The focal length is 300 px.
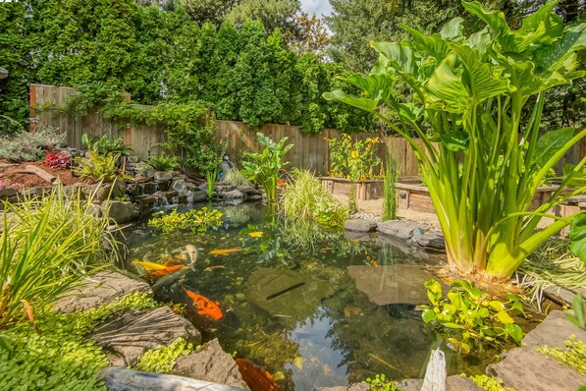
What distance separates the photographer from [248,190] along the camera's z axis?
293 inches

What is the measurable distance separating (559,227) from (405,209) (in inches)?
143

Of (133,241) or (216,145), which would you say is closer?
(133,241)

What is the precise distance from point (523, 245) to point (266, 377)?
2.05 meters

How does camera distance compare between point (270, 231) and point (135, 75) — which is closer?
point (270, 231)

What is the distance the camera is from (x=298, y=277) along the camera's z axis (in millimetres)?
2674

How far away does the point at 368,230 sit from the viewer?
14.3ft

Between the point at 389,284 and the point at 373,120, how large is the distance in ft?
33.4

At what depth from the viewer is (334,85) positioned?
10493mm

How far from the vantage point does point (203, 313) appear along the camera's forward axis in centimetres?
200

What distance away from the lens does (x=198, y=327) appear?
184 centimetres

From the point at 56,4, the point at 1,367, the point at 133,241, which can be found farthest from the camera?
the point at 56,4

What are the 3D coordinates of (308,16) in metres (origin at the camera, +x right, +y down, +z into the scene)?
(0.79, -9.18, 15.39)

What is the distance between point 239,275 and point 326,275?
0.79 meters

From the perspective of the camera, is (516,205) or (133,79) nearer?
(516,205)

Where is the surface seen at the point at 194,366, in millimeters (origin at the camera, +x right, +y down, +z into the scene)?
(-442, 771, 1323)

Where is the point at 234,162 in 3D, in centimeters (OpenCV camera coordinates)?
(-177, -98, 892)

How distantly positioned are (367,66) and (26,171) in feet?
49.8

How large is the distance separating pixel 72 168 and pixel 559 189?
6403 millimetres

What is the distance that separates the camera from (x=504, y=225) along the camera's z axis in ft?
7.35

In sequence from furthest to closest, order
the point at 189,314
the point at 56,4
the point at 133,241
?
1. the point at 56,4
2. the point at 133,241
3. the point at 189,314

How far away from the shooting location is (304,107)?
9.99 m

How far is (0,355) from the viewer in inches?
44.4
